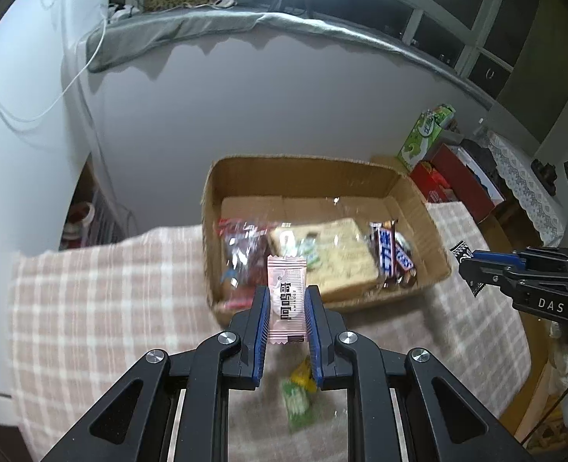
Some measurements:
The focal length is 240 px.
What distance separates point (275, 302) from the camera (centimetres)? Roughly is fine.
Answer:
Somewhere near 12 centimetres.
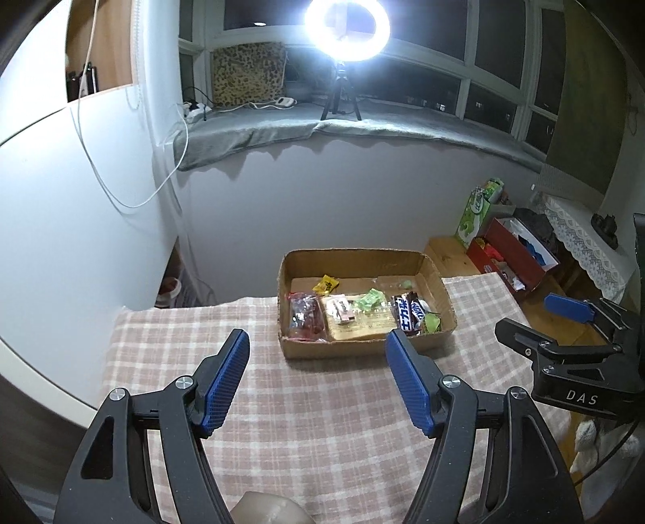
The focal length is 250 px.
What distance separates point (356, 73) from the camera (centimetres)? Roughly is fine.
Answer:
Somewhere near 106 centimetres.
